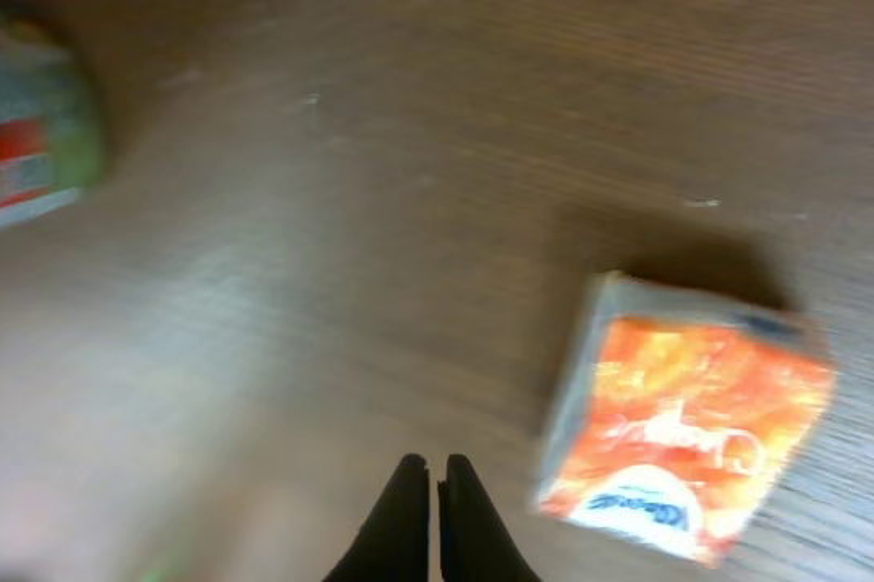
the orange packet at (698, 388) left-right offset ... Right by 6.3 cm.
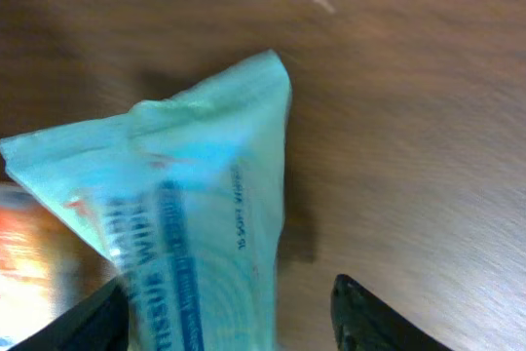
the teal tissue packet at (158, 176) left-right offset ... Left by 1.9 cm.
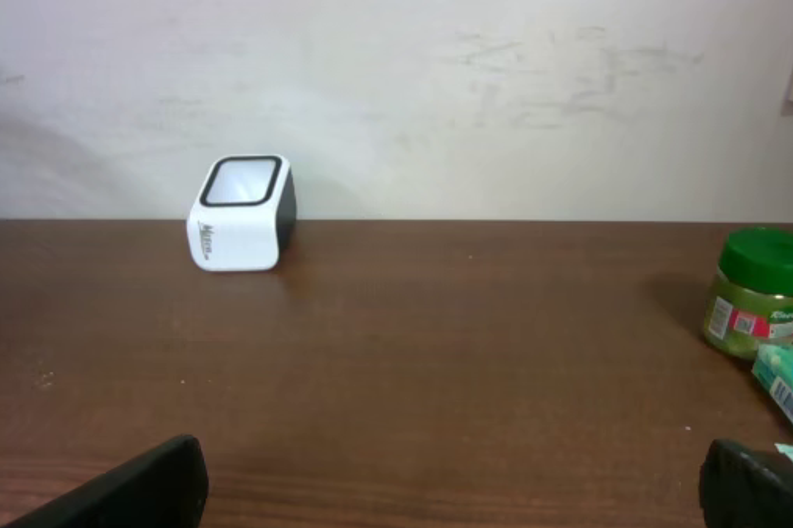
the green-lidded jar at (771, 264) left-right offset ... Right by 21.9 cm.
